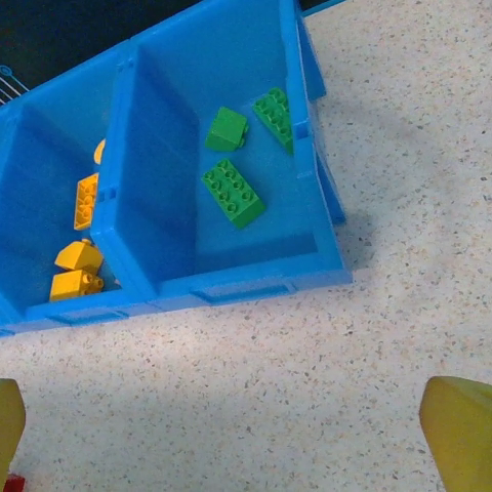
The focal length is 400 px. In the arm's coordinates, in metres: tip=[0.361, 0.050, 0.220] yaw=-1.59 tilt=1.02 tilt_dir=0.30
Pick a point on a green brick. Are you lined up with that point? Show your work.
Green brick: pixel (235, 195)
Spot straight below the gripper: (366, 437)
Error right in the image ≈ -0.074 m
Error up in the image ≈ 0.195 m
Image right, in the arm's axes = (cos(yaw), sin(yaw)) = (cos(-1.59), sin(-1.59)) = (-0.019, -1.000)
Image up, in the arm's axes = (-sin(yaw), cos(yaw)) = (1.000, -0.019)
Move = error right × image right + error up × image up = -0.074 × (-0.019, -1.000) + 0.195 × (1.000, -0.019) = (0.196, 0.070) m
Goal = tip + move = (0.361, 0.050) + (0.196, 0.070) = (0.557, 0.120) m
Distance to move = √(0.196² + 0.070²) = 0.208 m
Lined up (within 0.02 m)? 0.208 ≥ 0.02, so no
